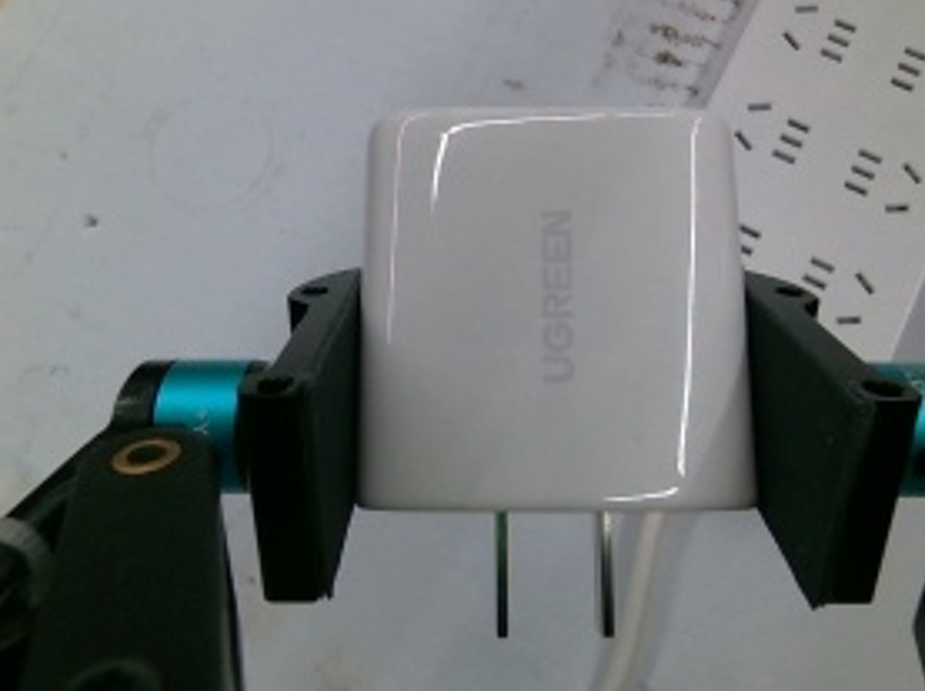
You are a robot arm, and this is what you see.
Imagine showing someone this image flipped left-to-right; which object would they see farther left, the white UGREEN charger at (556,312) or the power strip at (866,75)?

The power strip

If this image were projected onto a thin screen and watched from behind the screen, would the white UGREEN charger at (556,312) appear to the right or left of the power strip at (866,75)?

Right

